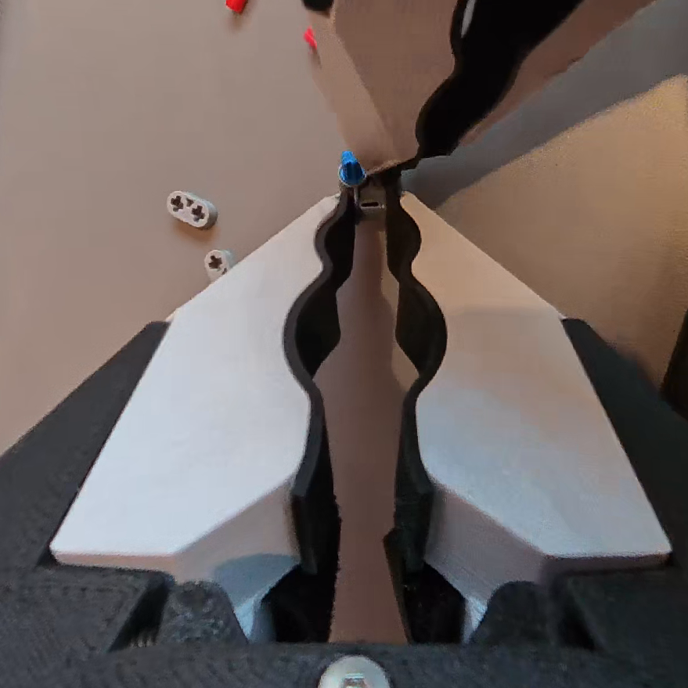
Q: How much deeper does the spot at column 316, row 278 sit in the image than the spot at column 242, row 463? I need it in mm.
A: 27 millimeters
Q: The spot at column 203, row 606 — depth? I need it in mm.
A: 64 millimeters
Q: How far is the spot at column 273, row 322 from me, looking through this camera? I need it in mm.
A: 96 millimeters
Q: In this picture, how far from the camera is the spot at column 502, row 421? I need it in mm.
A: 80 millimeters
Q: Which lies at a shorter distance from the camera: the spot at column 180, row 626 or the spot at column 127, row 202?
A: the spot at column 180, row 626
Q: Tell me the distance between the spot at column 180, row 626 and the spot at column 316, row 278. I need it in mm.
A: 56 millimeters
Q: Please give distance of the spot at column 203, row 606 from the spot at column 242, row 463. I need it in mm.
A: 17 millimeters
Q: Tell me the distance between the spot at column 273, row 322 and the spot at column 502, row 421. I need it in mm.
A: 37 millimeters
